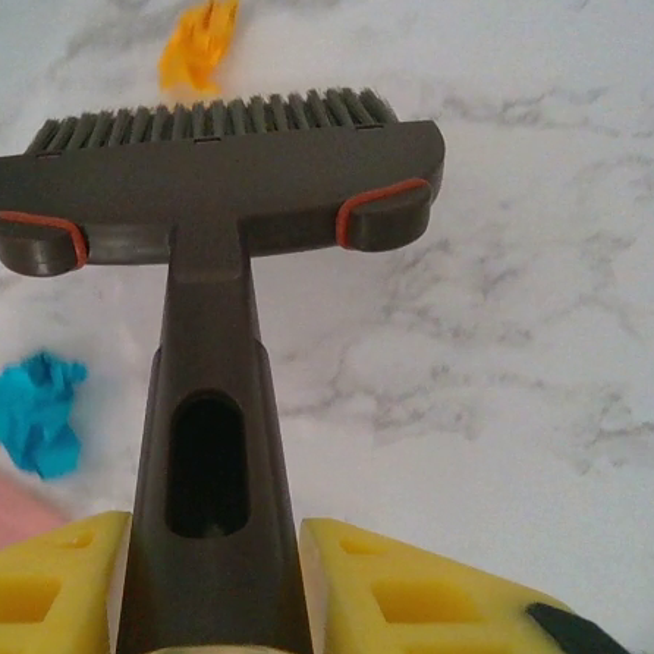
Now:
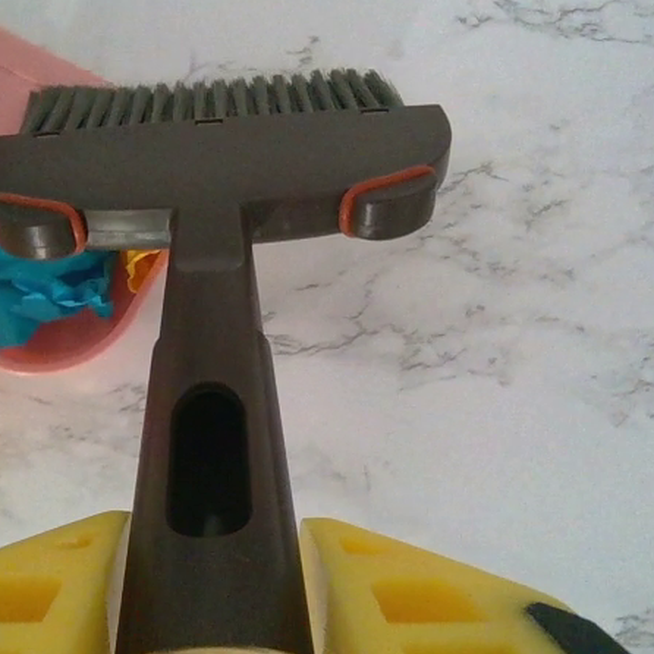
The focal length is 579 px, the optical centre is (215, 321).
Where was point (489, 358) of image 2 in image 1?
[455, 415]
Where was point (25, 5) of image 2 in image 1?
hidden
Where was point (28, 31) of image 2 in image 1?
hidden
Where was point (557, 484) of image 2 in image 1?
[527, 530]
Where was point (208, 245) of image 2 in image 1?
moved
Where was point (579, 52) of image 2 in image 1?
[523, 138]
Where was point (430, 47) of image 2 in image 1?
hidden
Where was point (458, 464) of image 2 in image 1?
[431, 512]
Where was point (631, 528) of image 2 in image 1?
[602, 571]
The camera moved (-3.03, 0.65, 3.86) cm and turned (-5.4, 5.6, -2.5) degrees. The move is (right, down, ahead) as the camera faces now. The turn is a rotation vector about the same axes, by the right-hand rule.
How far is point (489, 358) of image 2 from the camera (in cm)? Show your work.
In image 1: (455, 415)
Lens distortion: small
With the camera's turn undone = (455, 415) rotated by (5.4, -5.6, 2.5) degrees = (386, 366)
Parallax in x = 386 - 489 = -103 px
Pixels from centre = 386 - 215 = 171 px
Depth = (focal length * move right - pixels from centre * move ahead) / parallax = (579 * (-3.03) - 171 * 3.86) / (-103) = (-1754.37 - 660.06) / (-103) = -2414.43 / (-103) = 23.4 cm
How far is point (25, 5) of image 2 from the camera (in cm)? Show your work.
In image 1: hidden, so can't triangulate
Depth: about 25.1 cm
